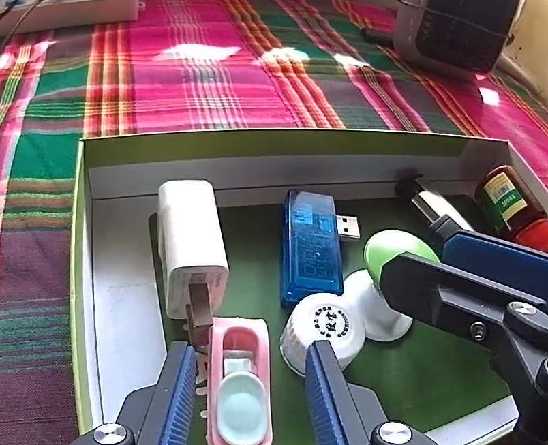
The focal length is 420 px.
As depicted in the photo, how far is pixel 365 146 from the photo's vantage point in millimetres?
203

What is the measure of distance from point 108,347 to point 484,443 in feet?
0.423

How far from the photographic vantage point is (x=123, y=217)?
0.175 meters

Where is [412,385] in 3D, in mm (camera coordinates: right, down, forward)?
(55, 63, 150)

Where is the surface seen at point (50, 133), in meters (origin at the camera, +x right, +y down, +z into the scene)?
(-0.121, -0.050, 0.203)

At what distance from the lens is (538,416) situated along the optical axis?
0.067 metres

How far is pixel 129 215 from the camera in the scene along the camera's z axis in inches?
6.96

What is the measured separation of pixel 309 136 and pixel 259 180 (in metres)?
0.031

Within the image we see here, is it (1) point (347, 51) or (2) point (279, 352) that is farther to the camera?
(1) point (347, 51)

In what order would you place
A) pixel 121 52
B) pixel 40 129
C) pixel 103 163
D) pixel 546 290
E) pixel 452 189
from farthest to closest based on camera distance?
pixel 121 52
pixel 452 189
pixel 40 129
pixel 103 163
pixel 546 290

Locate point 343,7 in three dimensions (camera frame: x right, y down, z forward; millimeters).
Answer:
(87, -261, 459)

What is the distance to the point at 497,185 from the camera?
0.212 m

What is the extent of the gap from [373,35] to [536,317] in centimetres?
37.6

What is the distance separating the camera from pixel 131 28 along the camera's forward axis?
31.1 centimetres

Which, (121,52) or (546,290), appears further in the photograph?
(121,52)

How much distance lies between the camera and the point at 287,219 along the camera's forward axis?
0.175 meters

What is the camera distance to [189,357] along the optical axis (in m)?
0.105

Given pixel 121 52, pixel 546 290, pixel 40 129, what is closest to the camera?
pixel 546 290

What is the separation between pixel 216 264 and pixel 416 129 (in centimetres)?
21.4

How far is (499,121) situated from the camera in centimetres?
34.3

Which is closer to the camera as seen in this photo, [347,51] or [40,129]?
[40,129]

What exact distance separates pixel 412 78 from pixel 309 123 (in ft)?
0.490

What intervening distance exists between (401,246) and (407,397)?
2.30 inches
